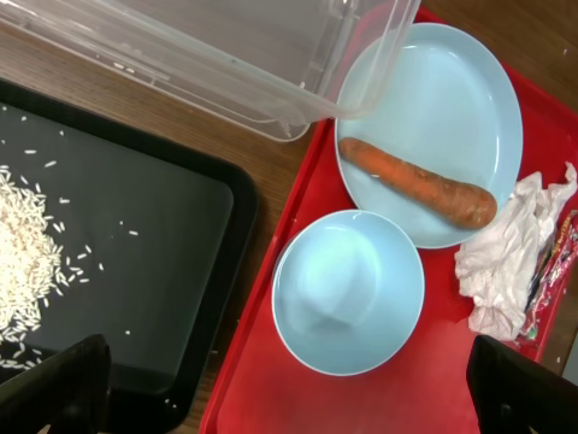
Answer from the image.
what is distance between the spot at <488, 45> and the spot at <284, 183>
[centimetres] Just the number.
23.8
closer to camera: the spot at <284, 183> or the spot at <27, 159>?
spot at <27, 159>
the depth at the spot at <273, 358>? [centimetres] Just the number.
31.1
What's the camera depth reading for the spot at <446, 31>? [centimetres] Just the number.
32.0
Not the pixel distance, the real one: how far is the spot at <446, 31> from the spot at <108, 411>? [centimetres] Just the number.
38.4
